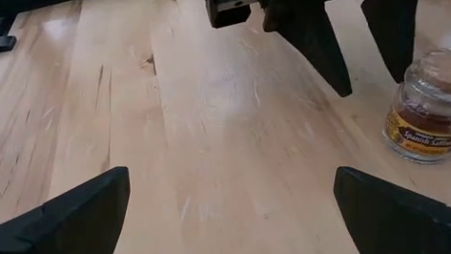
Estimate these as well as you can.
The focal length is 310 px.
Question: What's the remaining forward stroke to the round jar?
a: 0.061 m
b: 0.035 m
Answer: a

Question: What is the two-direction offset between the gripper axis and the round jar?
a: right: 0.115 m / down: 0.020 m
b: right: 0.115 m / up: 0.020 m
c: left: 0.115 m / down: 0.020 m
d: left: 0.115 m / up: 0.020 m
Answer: b

